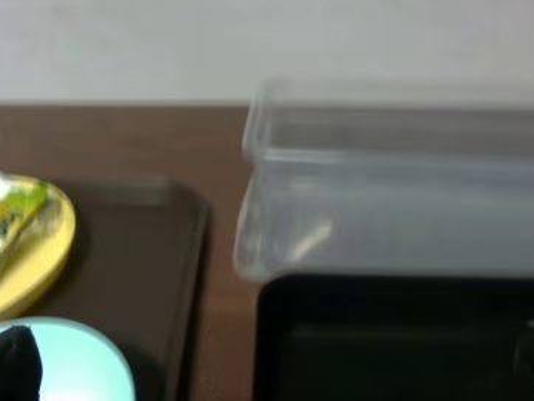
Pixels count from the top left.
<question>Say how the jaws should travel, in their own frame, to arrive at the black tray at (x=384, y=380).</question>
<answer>Right by 66 mm, down by 140 mm and forward by 132 mm.</answer>
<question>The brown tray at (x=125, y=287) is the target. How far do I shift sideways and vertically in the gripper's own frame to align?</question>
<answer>Left by 99 mm and down by 127 mm.</answer>
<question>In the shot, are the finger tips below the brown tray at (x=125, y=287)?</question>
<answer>Yes.</answer>
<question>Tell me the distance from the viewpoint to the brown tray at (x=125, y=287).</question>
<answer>Approx. 331 mm.</answer>
